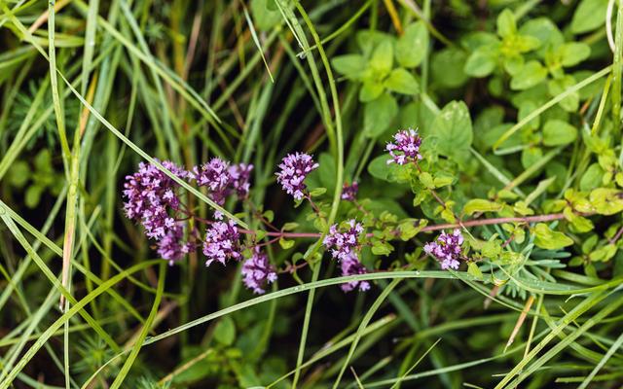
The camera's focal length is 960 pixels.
Operator: Please report the distance between the lens and the green leaf at x=453, y=129.
Robot: 50.8 cm
Operator: Quick sanity check: the flowering herb sprig more than 100 cm out from the camera?
Robot: no
Operator: depth of point x=79, y=286
Robot: 60.4 cm
Operator: depth from camera for the purple flower cluster at x=158, y=207
Robot: 45.7 cm
Operator: For this image, determine the depth of the thin green stalk at x=363, y=328.
Robot: 47.3 cm
Operator: Estimate how far from the lens point x=572, y=203 is.
Robot: 48.0 cm
Operator: What's the distance to point x=555, y=174 from the camera position?
Robot: 52.3 cm
Operator: Depth to point x=612, y=240, please.
Robot: 48.6 cm
